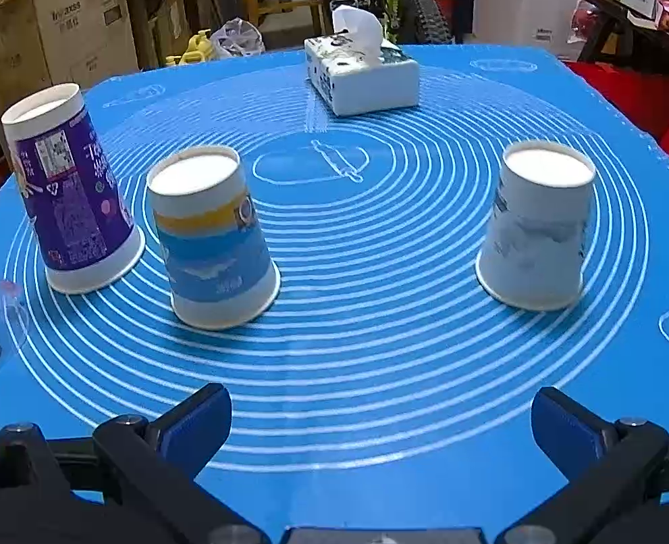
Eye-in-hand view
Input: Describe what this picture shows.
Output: A black gripper faces three upside-down paper cups and a tissue box on a blue mat printed with white rings.
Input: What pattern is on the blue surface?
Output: It has many thin white rings, one inside another.
Input: What's the depth of point column 497, row 512 in this frame in m?
Output: 0.179 meters from the camera.
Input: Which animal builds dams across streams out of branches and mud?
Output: The beaver
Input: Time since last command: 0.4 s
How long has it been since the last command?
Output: 0.4 seconds
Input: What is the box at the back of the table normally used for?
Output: Holding and dispensing tissues
